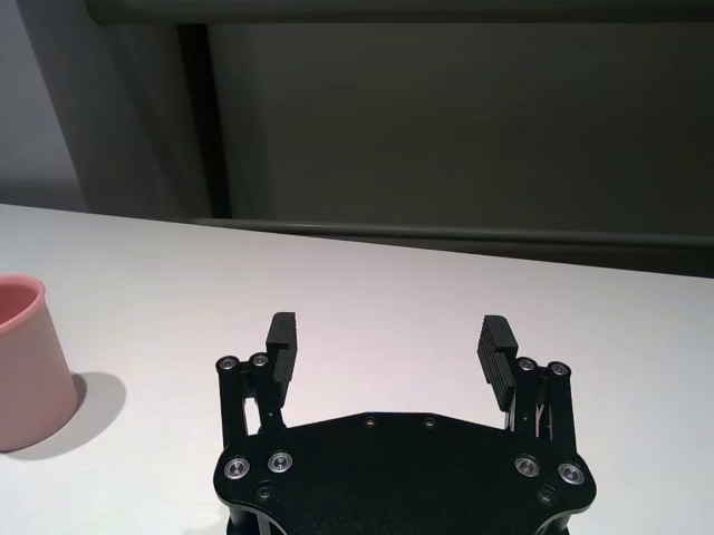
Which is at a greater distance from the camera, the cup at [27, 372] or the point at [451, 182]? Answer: The more distant is the point at [451, 182].
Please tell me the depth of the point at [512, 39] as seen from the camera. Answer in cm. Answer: That's 76.8 centimeters.
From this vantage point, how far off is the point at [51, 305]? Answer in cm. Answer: Looks like 37.3 centimeters.
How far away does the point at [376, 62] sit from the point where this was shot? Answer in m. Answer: That's 0.810 meters.
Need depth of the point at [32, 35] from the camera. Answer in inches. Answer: Approximately 20.3 inches.
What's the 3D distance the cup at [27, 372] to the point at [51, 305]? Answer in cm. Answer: roughly 16.6 centimeters
